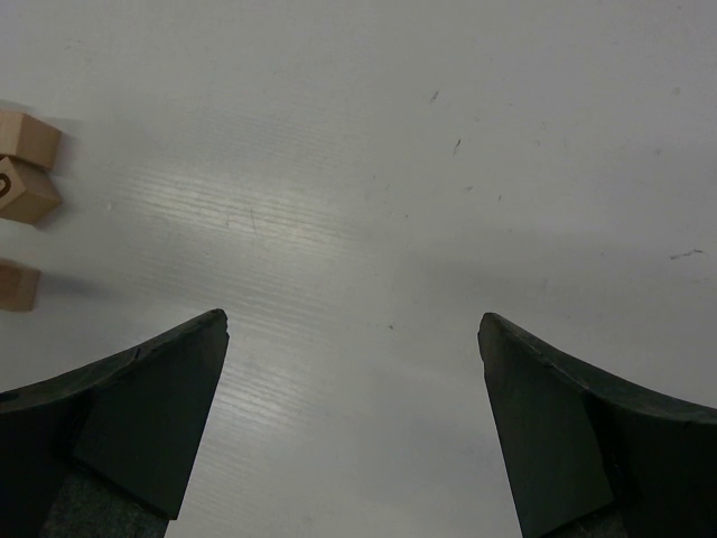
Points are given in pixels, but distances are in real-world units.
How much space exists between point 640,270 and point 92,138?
373mm

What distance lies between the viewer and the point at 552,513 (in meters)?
0.090

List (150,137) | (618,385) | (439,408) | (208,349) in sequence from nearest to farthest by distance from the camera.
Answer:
(618,385), (208,349), (439,408), (150,137)

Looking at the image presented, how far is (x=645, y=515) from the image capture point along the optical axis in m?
0.064

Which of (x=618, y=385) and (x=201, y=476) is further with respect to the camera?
(x=201, y=476)

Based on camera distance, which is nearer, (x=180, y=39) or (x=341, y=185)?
(x=341, y=185)

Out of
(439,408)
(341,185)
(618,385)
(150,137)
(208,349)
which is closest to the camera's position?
(618,385)

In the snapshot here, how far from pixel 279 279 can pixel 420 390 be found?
0.113 meters

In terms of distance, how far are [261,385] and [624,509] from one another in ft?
0.789

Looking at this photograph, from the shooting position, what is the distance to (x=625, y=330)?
255mm

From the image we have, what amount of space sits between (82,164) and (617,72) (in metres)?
0.363

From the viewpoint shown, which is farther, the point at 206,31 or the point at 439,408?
the point at 206,31

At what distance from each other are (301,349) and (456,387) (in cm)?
9.8

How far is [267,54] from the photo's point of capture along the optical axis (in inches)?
11.83

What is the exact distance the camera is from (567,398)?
8.3 centimetres

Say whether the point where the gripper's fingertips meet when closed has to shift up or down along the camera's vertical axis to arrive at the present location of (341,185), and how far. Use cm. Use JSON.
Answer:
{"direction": "up", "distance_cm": 7.1}

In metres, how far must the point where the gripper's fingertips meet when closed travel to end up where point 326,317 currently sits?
0.131

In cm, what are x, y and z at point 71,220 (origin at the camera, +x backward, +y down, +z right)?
(-30.7, -3.3, -20.9)

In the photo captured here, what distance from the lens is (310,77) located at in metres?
0.295

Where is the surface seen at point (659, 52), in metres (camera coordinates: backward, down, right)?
(-0.267, -0.132, 0.179)

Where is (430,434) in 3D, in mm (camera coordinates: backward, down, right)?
(-264, 101, 38)

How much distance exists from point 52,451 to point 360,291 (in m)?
0.214

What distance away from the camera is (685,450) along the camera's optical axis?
52 mm

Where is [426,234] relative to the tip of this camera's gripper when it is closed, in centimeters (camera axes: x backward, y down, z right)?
(-12.6, -3.8, 4.2)

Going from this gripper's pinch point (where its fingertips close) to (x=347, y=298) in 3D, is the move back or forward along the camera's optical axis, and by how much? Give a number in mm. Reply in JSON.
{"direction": "forward", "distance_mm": 128}

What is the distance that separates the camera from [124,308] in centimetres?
29.6

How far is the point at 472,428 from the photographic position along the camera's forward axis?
261 millimetres
